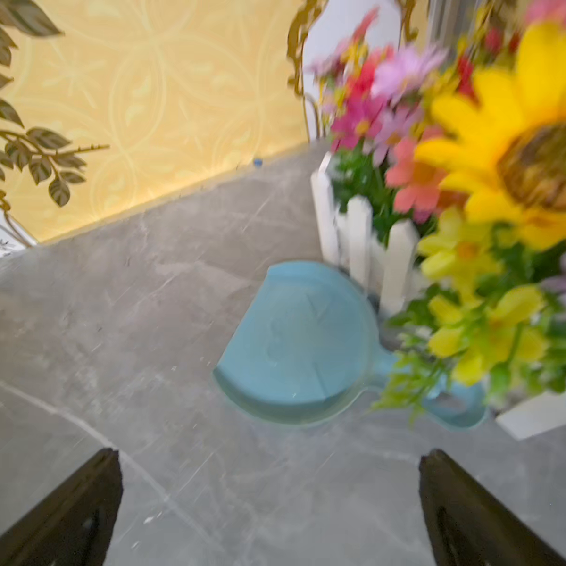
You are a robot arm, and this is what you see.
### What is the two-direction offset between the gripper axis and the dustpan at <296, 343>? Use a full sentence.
It's 3.1 cm right and 9.1 cm down in the gripper's frame.

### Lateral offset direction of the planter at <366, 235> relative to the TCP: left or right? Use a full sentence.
To center on the planter at <366, 235>, the arm must translate right.

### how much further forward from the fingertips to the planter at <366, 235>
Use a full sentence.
The axial distance from the jaws to the planter at <366, 235> is 16.4 cm.

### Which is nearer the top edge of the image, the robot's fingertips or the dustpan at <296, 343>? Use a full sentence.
The dustpan at <296, 343> is nearer the top of the image than the robot's fingertips.

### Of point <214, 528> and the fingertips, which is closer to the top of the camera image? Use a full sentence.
The fingertips are closer to the top edge than point <214, 528>.

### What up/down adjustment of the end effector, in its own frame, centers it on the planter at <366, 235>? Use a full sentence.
The tool-frame vertical offset from the gripper line to the planter at <366, 235> comes out to 1.3 cm up.

